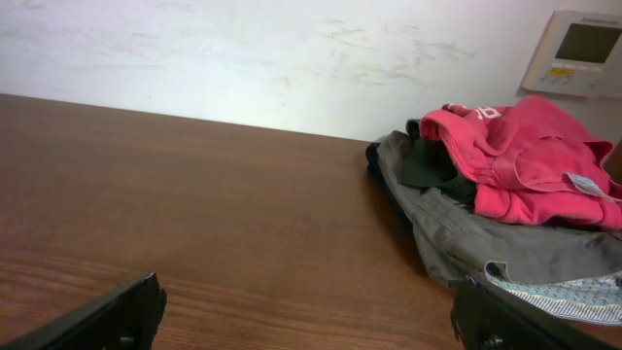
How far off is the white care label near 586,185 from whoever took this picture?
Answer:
Roughly 31.7 cm.
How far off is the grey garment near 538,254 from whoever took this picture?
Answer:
Roughly 31.0 cm.
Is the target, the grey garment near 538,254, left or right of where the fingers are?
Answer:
Right.
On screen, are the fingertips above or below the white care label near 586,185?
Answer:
Below.
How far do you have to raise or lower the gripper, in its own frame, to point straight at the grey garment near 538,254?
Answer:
Down: 13.0 cm.
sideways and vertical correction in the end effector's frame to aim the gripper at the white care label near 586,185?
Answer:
Right: 28.1 cm; down: 7.1 cm.
